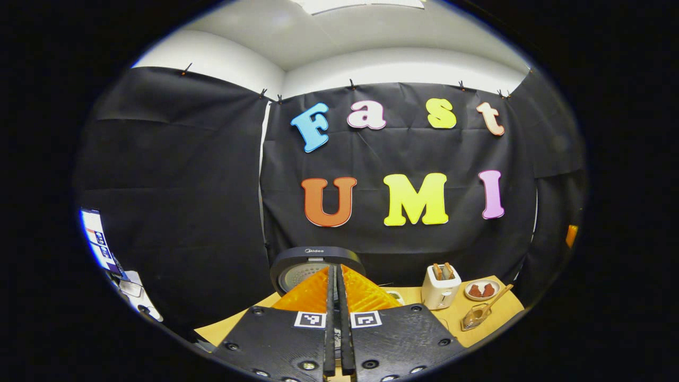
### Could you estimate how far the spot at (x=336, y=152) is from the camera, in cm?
91 centimetres

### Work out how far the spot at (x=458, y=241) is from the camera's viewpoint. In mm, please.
663 millimetres

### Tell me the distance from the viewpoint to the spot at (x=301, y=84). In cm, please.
129 centimetres

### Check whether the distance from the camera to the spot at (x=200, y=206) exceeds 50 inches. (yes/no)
No

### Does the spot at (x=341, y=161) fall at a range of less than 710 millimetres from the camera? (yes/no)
No

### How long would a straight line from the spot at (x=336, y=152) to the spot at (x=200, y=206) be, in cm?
80 centimetres

